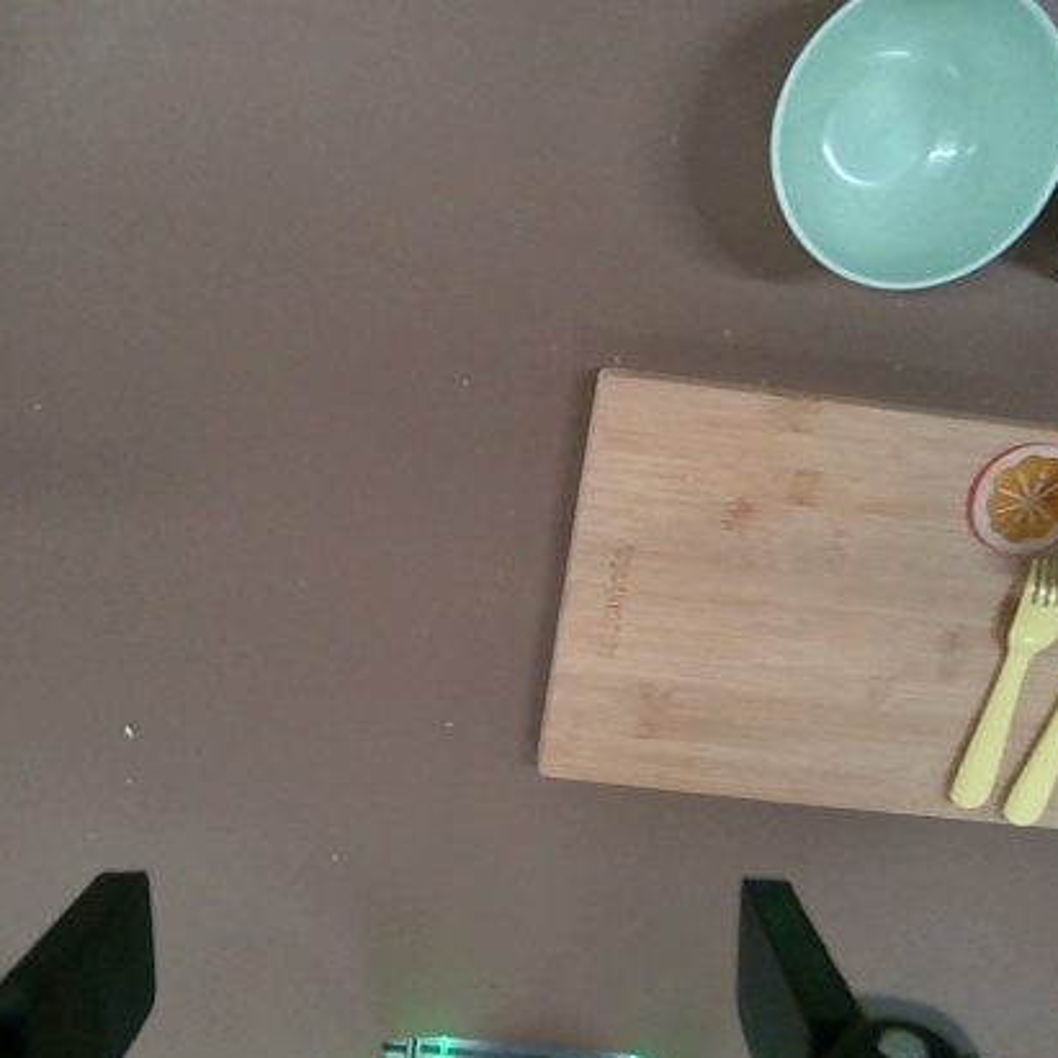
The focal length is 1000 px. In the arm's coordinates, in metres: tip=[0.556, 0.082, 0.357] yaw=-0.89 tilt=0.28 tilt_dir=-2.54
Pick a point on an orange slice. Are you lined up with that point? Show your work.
Orange slice: pixel (1025, 498)
Going straight down, the gripper lands at: (505, 384)
Offset right in the image ≈ 0.258 m
Offset up in the image ≈ -0.055 m
Image right, in the arm's axes = (cos(yaw), sin(yaw)) = (cos(-0.89), sin(-0.89)) = (0.629, -0.777)
Image up, in the arm's axes = (-sin(yaw), cos(yaw)) = (0.777, 0.629)
Move = offset right * image right + offset up * image up = 0.258 * (0.629, -0.777) + (-0.055) * (0.777, 0.629) = (0.120, -0.235) m
New position = tip + move = (0.556, 0.082) + (0.120, -0.235) = (0.676, -0.153) m
Length of the move = sqrt(0.120^2 + (-0.235)^2) = 0.264 m
Lined up (within 0.02 m)? 0.264 >= 0.02, so no
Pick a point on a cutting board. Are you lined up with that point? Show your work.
Cutting board: pixel (786, 611)
Going straight down, the gripper lands at: (505, 384)
Offset right in the image ≈ 0.147 m
Offset up in the image ≈ -0.120 m
Image right, in the arm's axes = (cos(yaw), sin(yaw)) = (cos(-0.89), sin(-0.89)) = (0.629, -0.777)
Image up, in the arm's axes = (-sin(yaw), cos(yaw)) = (0.777, 0.629)
Move = offset right * image right + offset up * image up = 0.147 * (0.629, -0.777) + (-0.120) * (0.777, 0.629) = (-0.001, -0.190) m
New position = tip + move = (0.556, 0.082) + (-0.001, -0.190) = (0.555, -0.108) m
Length of the move = sqrt((-0.001)^2 + (-0.190)^2) = 0.190 m
Lined up (within 0.02 m)? 0.190 >= 0.02, so no
